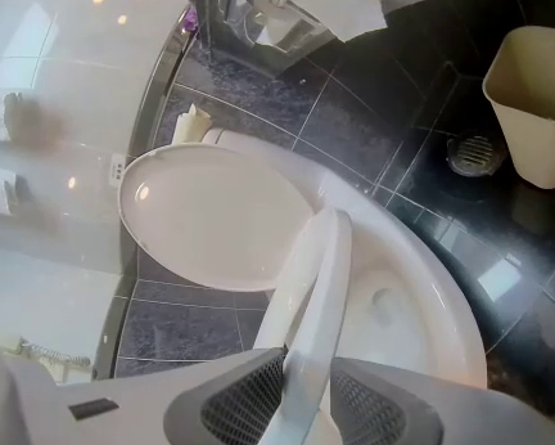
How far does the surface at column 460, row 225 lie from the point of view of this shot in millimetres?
435 millimetres
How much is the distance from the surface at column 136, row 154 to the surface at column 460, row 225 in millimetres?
987 millimetres
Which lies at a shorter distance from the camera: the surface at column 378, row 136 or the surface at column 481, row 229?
the surface at column 481, row 229
